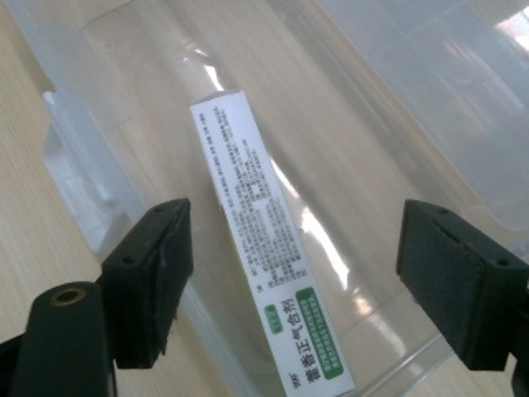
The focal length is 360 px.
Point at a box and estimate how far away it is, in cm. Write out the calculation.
Position in the image: (268, 240)
Endpoints: (240, 258), (298, 237)
Span in pixels = sqrt((298 - 240)**2 + (258 - 237)**2) = 62 px
Real span ~ 2.6 cm
Distance from the camera = focal length * real span / span in pixels = 360 * 2.6 / 62 = 15.1 cm
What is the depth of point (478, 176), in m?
0.267
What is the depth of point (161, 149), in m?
0.265
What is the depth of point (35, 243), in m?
0.246
